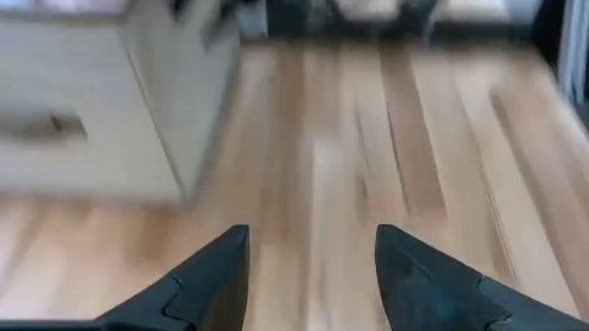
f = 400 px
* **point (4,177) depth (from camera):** 38.2 cm.
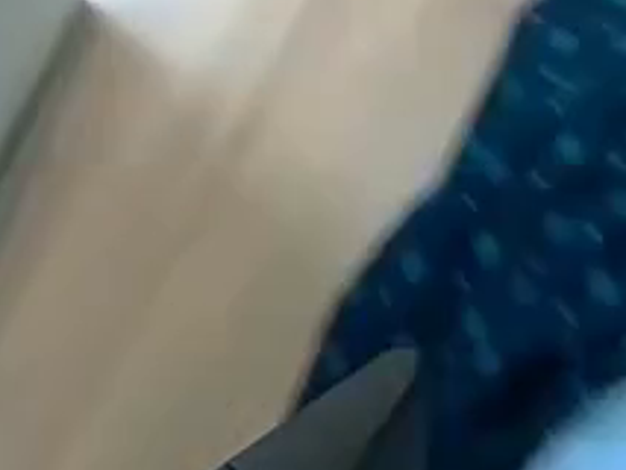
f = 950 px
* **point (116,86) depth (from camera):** 28.8 cm.
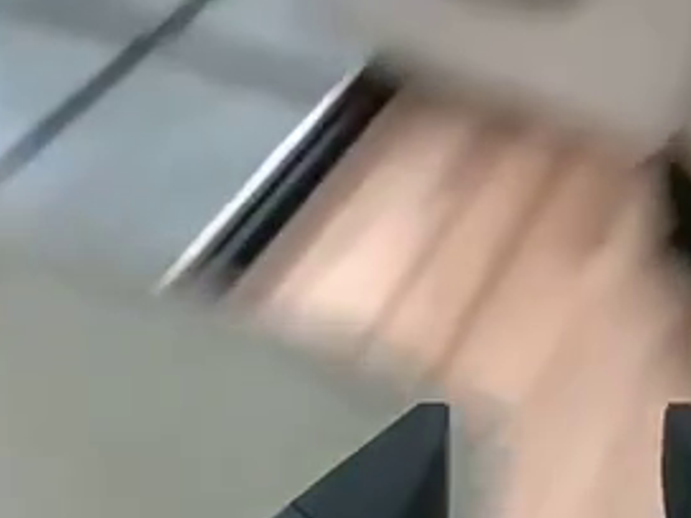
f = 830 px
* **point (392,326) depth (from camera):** 46.4 cm.
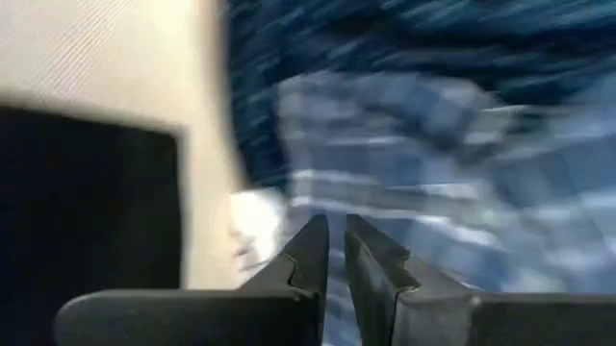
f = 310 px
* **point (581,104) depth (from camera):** 12.9 cm.
